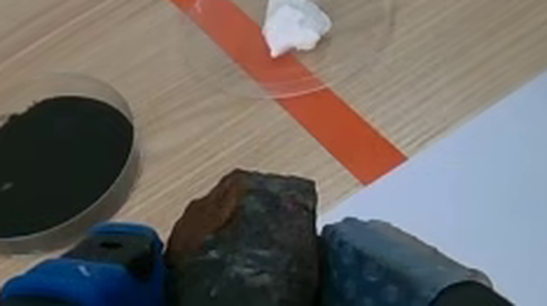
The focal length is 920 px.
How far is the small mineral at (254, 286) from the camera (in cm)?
13.1
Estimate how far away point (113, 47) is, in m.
0.413
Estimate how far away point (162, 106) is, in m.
0.384
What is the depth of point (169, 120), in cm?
37.9
